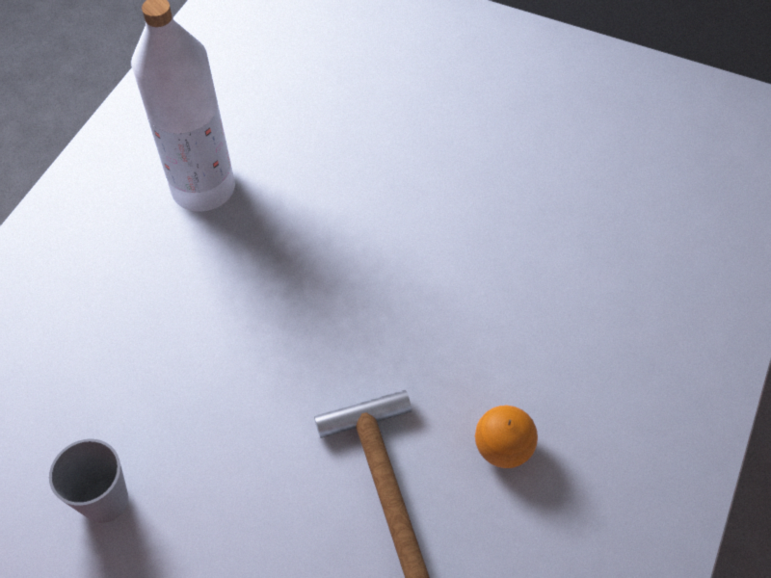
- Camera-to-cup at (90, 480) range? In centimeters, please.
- I'd estimate 107.5 centimeters.
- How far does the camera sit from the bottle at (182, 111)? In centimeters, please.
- The bottle at (182, 111) sits about 113.6 centimeters away.
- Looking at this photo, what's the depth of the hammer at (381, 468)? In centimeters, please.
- 106.9 centimeters or so.
